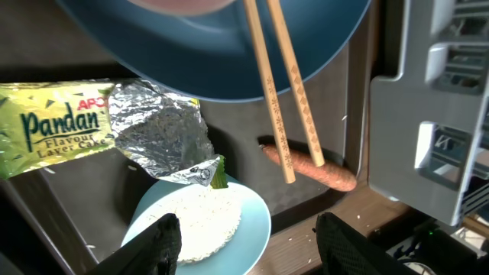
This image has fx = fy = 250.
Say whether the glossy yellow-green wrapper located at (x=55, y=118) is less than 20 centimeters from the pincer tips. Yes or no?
yes
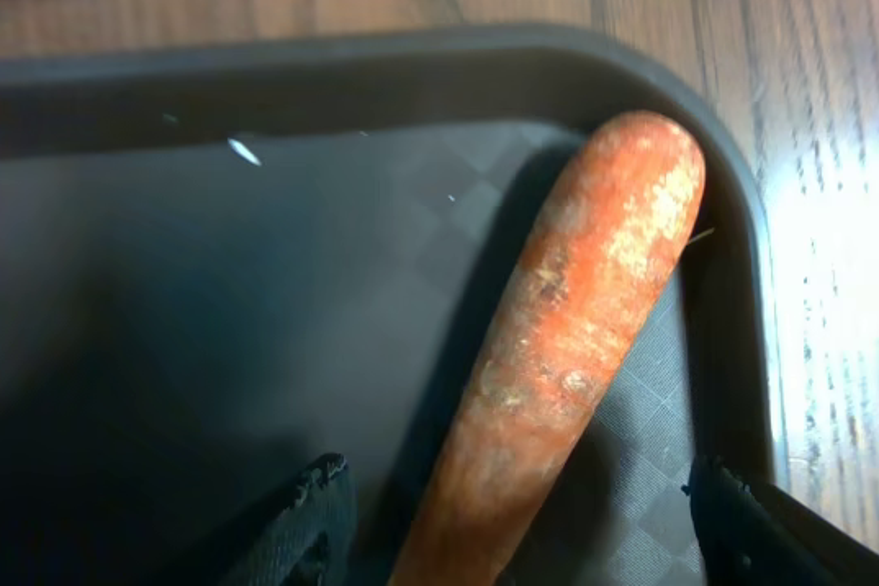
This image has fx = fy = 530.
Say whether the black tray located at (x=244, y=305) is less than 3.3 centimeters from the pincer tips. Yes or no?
no
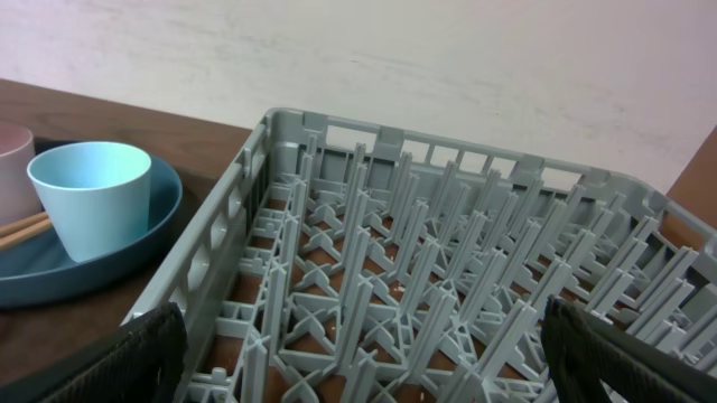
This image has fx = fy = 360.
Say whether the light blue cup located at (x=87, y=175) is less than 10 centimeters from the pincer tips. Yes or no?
no
